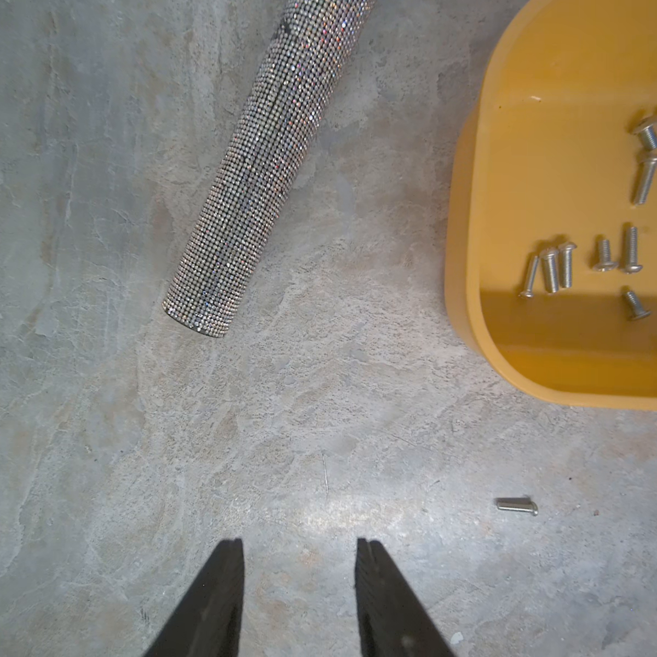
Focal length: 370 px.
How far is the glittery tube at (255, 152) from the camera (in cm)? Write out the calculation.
Physical size ≈ 3.5 cm
Opposite edges: (230, 141), (296, 171)
Size in the image = √((296 − 230)² + (171 − 141)²) = 72 px
Depth = focal length × physical size ÷ size in the image = 370 × 3.5 ÷ 72 = 18.0 cm
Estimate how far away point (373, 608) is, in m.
0.072
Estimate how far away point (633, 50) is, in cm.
17.4
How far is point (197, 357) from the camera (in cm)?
22.8
